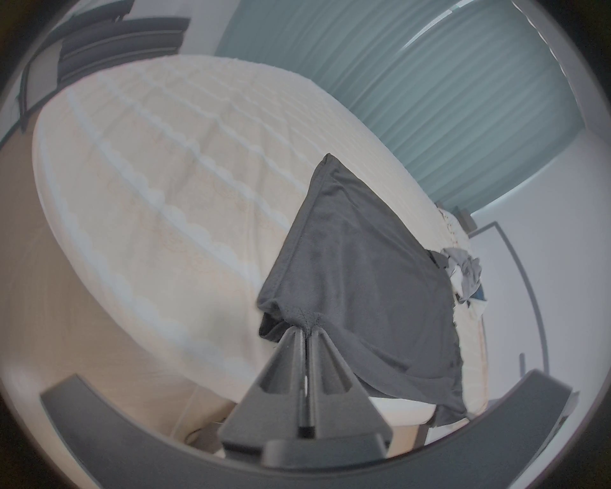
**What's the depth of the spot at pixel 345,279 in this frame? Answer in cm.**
18.7 cm

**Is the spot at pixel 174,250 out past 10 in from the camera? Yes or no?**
no

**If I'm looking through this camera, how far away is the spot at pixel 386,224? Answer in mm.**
303 mm

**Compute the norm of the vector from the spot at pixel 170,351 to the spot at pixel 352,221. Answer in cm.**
26.1 cm

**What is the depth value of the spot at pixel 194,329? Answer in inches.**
4.0 in

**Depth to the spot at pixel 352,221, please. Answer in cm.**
24.7 cm

